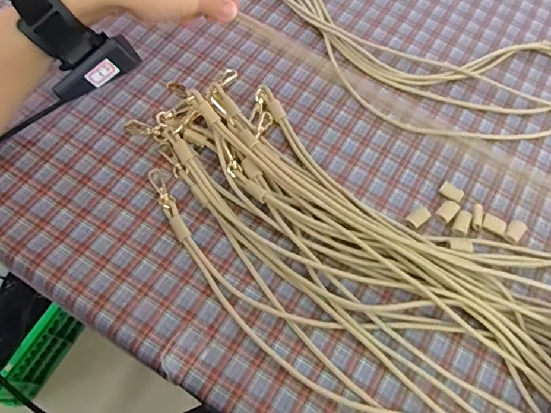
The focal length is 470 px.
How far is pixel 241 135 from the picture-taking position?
0.410 m

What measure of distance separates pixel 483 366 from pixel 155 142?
329 mm

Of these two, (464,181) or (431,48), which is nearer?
(464,181)

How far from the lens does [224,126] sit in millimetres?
407

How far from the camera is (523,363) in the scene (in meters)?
0.343

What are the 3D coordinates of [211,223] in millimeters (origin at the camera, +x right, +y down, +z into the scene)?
(-53, 14, 398)

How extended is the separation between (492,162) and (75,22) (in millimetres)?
379

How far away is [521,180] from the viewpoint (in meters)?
0.421

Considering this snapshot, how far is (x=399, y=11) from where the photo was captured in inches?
20.03

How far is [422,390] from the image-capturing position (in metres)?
0.347

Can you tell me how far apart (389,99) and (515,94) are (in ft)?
0.443

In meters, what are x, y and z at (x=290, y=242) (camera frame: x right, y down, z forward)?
(0.012, 0.030, 0.390)

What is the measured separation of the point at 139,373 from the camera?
3.468ft

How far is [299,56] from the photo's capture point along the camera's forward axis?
1.572ft

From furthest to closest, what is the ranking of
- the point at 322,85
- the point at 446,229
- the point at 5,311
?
the point at 5,311
the point at 322,85
the point at 446,229

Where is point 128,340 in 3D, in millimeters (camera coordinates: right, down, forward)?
(-107, 98, 359)

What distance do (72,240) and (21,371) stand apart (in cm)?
71.2

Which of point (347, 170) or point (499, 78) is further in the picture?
point (499, 78)

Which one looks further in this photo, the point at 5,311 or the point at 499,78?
the point at 5,311

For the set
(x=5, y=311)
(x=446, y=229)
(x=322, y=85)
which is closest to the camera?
(x=446, y=229)

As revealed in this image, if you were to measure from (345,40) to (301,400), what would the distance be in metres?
0.347

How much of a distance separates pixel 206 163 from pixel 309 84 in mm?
133

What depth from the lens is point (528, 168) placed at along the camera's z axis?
427mm
